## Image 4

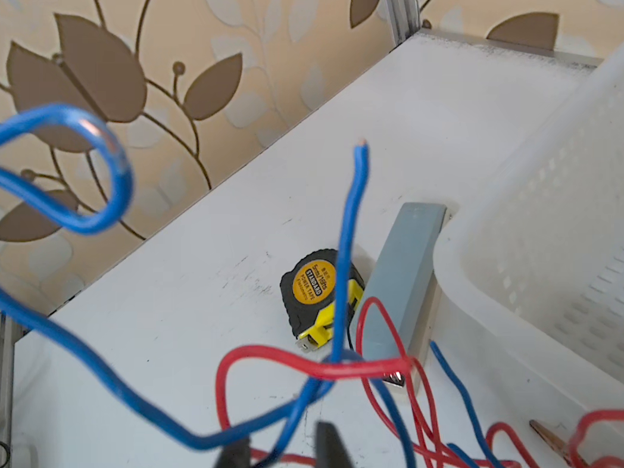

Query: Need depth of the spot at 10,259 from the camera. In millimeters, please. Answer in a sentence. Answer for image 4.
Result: Relative to the camera, the spot at 10,259 sits at a depth of 515 millimeters.
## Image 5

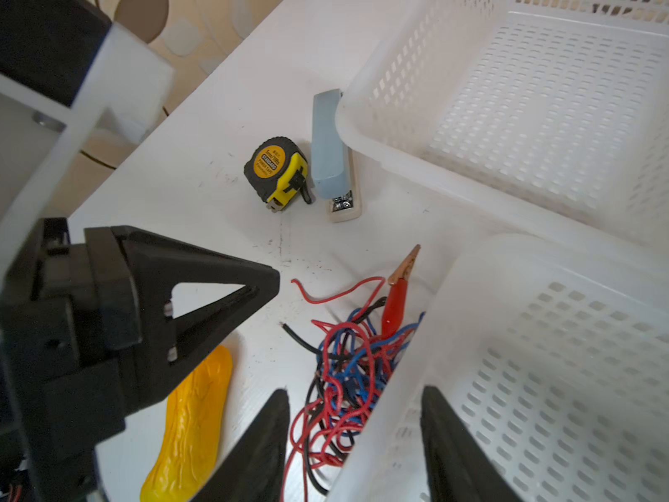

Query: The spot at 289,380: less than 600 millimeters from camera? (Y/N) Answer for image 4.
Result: Y
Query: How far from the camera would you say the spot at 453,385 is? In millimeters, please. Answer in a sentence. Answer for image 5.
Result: The camera is separated from the spot at 453,385 by 226 millimeters.
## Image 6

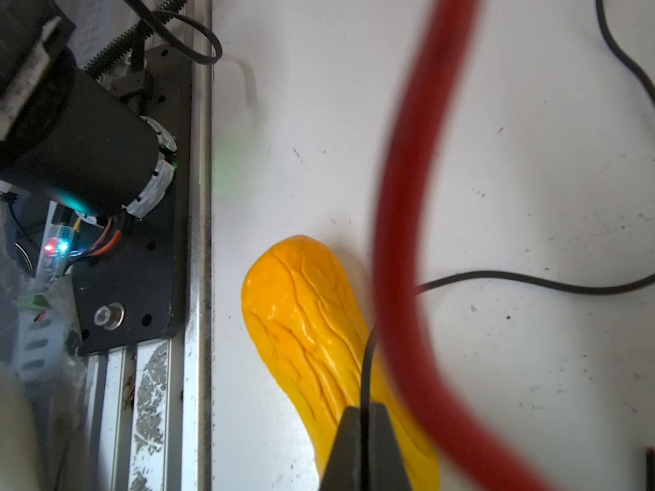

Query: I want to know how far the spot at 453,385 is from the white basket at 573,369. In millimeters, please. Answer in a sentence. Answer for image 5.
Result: The vector from the spot at 453,385 to the white basket at 573,369 has a length of 85 millimeters.
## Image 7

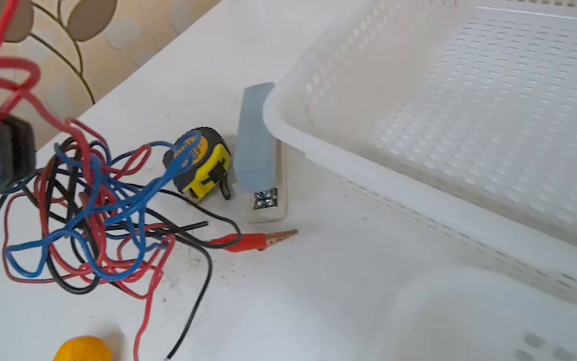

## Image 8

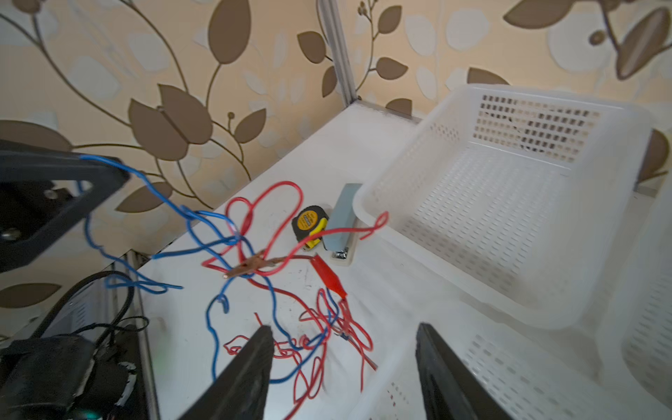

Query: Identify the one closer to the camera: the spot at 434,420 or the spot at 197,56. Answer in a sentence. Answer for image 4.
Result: From the camera's viewpoint, the closer of the spot at 434,420 and the spot at 197,56 is the spot at 434,420.
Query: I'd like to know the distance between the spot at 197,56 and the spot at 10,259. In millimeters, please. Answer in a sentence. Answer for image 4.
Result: Taking depth into account, the spot at 197,56 and the spot at 10,259 are 363 millimeters apart.
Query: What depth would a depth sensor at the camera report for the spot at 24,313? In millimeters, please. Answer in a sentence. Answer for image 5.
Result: The distance from the camera to the spot at 24,313 is 79 millimeters.
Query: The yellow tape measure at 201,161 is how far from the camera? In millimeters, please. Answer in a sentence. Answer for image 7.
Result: The camera depth at the yellow tape measure at 201,161 is 390 millimeters.
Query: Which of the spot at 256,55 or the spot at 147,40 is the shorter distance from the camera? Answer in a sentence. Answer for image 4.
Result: Out of the spot at 256,55 and the spot at 147,40, closest to the camera is the spot at 147,40.
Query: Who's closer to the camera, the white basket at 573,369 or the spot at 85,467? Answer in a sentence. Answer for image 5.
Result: For the white basket at 573,369 versus the spot at 85,467, closer to the camera is the spot at 85,467.
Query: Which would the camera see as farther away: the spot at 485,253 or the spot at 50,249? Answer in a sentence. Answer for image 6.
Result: Between the spot at 50,249 and the spot at 485,253, the one that lies farther from the camera is the spot at 50,249.
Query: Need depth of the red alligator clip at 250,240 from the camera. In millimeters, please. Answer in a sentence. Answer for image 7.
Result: The red alligator clip at 250,240 sits 362 millimeters from the camera.
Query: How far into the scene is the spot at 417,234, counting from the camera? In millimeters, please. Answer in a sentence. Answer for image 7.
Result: The spot at 417,234 sits 345 millimeters from the camera.
